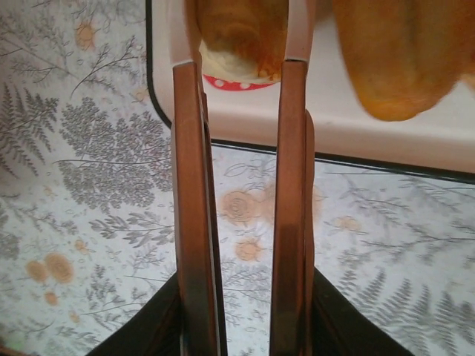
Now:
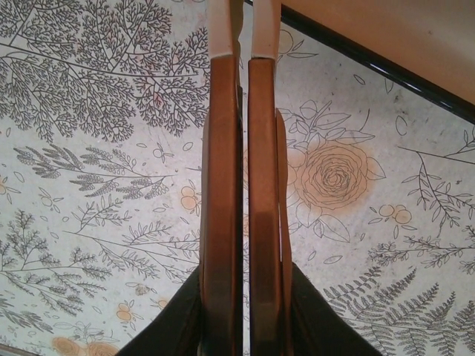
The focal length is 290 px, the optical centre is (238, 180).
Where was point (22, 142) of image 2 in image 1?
[92, 217]
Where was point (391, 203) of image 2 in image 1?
[339, 216]
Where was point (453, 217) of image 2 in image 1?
[393, 218]
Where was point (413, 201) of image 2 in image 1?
[355, 211]
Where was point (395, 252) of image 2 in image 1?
[359, 256]
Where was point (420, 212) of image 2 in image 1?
[364, 219]
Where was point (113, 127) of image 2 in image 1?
[142, 197]
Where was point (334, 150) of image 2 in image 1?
hidden
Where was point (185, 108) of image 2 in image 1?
hidden
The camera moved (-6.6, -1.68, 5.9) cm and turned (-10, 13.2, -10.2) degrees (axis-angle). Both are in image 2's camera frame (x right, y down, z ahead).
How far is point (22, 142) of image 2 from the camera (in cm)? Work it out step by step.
Match in image 1: (92, 217)
Lens distortion: small
Without the rotation = (92, 217) rotated by (10, -13.2, 10.2) degrees = (-5, 131)
Parallax in x = -5 - 22 = -27 px
Pixels from centre = -5 - 238 = -243 px
Depth = (focal length * move right - pixels from centre * move ahead) / parallax = (290 * (-6.6) - (-243) * 5.9) / (-27) = (-1914 - (-1433.7)) / (-27) = -480.3 / (-27) = 17.8 cm
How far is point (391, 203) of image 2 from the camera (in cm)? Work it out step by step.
Match in image 1: (339, 216)
Lens distortion: small
Without the rotation = (339, 216) rotated by (10, -13.2, 10.2) degrees = (265, 175)
Parallax in x = 265 - 391 = -126 px
Pixels from centre = 265 - 238 = 27 px
Depth = (focal length * move right - pixels from centre * move ahead) / parallax = (290 * (-6.6) - 27 * 5.9) / (-126) = (-1914 - 159.3) / (-126) = -2073.3 / (-126) = 16.5 cm
